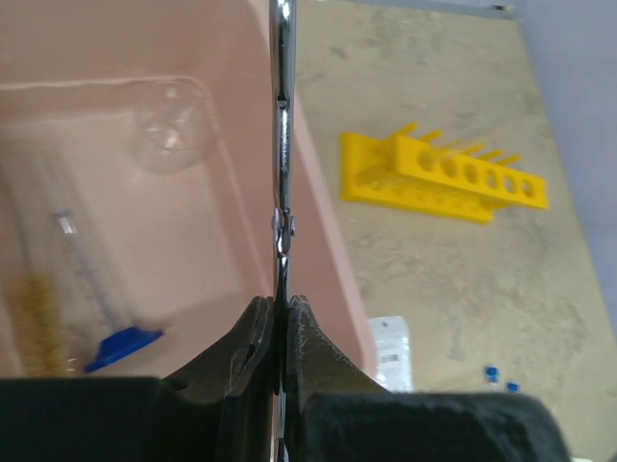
Input: pixel 527,62 further from lens than pixel 18,142
Reply YES or NO.
Output: YES.
Input: Could you estimate how far pixel 199,296 is from the camera?
Output: About 356 mm.
Input: What's the camera's distance to pixel 237,146?
Output: 331 mm.
Input: From the camera's point of view, which is nearer: pixel 171,214 or pixel 340,305?
Output: Pixel 340,305 is the nearer one.
Input: Range to pixel 520,23?
Output: Looks like 717 mm.
